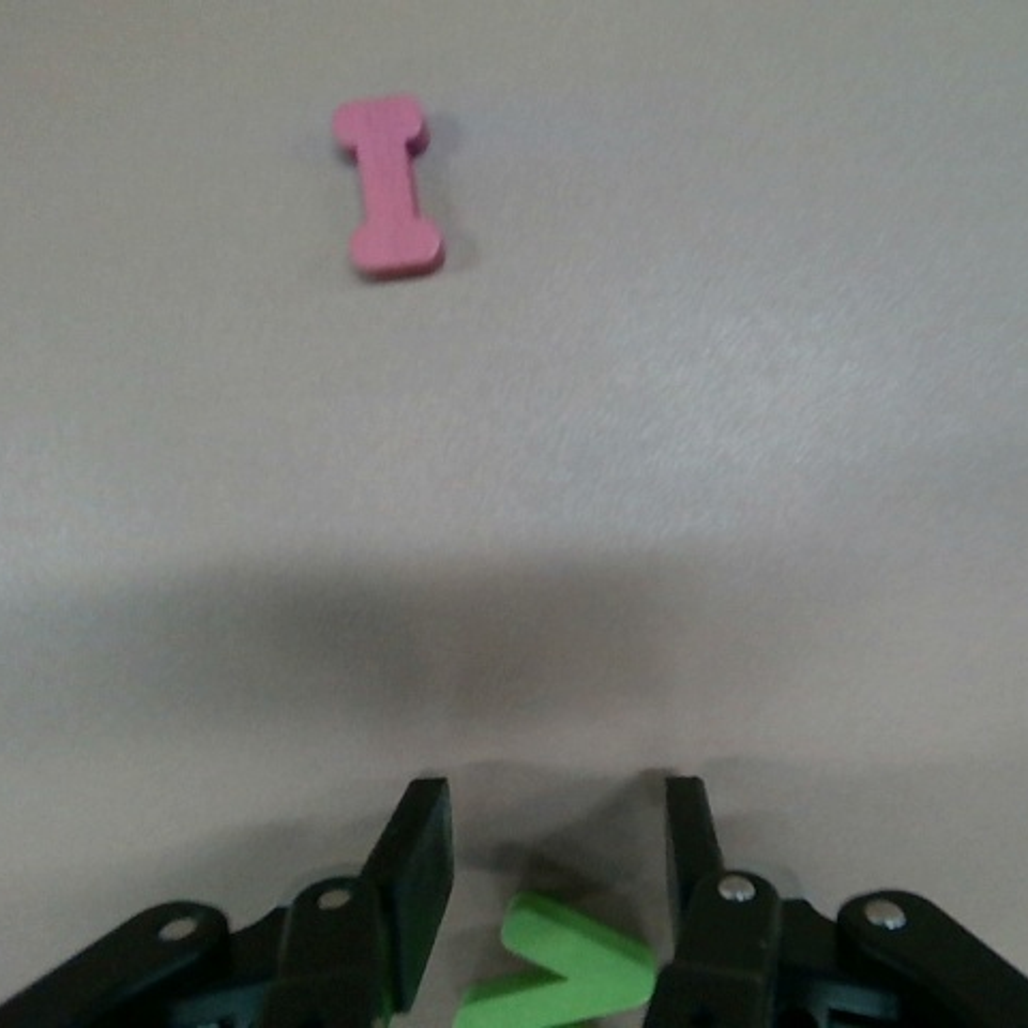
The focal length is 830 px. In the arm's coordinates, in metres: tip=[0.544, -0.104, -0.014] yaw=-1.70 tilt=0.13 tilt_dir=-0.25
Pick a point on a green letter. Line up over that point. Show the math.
Green letter: pixel (562, 969)
Spot straight below the gripper: (557, 818)
Gap right in the picture ≈ 0.001 m
Gap up in the picture ≈ -0.024 m
Picture right, in the arm's axes = (cos(yaw), sin(yaw)) = (cos(-1.70), sin(-1.70)) = (-0.129, -0.992)
Picture up, in the arm's axes = (-sin(yaw), cos(yaw)) = (0.992, -0.129)
Move = gap right * picture right + gap up * picture up = 0.001 * (-0.129, -0.992) + (-0.024) * (0.992, -0.129) = (-0.024, 0.002) m
New position = tip + move = (0.544, -0.104) + (-0.024, 0.002) = (0.520, -0.102) m
Distance to move = sqrt((-0.024)^2 + 0.002^2) = 0.024 m
Already lined up (within 0.02 m)? 0.024 >= 0.02, so no
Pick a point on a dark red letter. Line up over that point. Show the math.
Dark red letter: pixel (390, 187)
Spot straight below the gripper: (557, 818)
Gap right in the picture ≈ -0.028 m
Gap up in the picture ≈ 0.120 m
Picture right, in the arm's axes = (cos(yaw), sin(yaw)) = (cos(-1.70), sin(-1.70)) = (-0.129, -0.992)
Picture up, in the arm's axes = (-sin(yaw), cos(yaw)) = (0.992, -0.129)
Move = gap right * picture right + gap up * picture up = -0.028 * (-0.129, -0.992) + 0.120 * (0.992, -0.129) = (0.123, 0.012) m
New position = tip + move = (0.544, -0.104) + (0.123, 0.012) = (0.667, -0.092) m
Distance to move = sqrt(0.123^2 + 0.012^2) = 0.124 m
Already lined up (within 0.02 m)? 0.124 >= 0.02, so no
